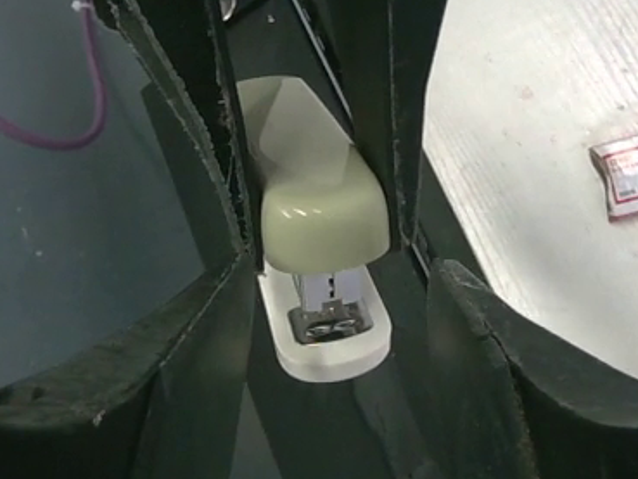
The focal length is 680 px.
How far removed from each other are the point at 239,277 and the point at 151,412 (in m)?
0.059

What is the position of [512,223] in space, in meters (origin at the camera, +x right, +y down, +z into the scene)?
(0.107, -0.009, 0.373)

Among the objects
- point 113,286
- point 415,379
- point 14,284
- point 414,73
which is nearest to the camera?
point 414,73

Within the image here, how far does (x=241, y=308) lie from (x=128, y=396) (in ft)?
0.195

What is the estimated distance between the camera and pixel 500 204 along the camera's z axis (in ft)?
1.237

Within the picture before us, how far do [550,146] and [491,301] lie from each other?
27.9cm

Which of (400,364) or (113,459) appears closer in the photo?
(113,459)

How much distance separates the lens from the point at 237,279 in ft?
0.433

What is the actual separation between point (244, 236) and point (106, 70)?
1.395ft

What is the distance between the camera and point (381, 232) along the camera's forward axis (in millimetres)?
148

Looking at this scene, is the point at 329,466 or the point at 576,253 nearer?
the point at 576,253

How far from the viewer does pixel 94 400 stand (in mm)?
74

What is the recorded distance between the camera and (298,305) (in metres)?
0.193

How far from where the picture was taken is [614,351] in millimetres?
343

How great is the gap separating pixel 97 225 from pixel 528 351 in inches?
18.29

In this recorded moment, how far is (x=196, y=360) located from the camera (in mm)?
97

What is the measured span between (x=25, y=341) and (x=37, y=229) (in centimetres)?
8.6

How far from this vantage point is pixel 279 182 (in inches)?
5.85

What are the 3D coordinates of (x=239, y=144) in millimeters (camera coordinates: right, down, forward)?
(-16, -19, 139)

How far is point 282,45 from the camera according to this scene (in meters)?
0.455

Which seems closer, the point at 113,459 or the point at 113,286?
the point at 113,459

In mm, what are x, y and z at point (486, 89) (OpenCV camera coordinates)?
(98, -88, 387)

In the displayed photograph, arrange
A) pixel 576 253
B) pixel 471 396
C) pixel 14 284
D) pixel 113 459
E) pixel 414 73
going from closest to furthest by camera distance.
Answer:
1. pixel 113 459
2. pixel 471 396
3. pixel 414 73
4. pixel 576 253
5. pixel 14 284
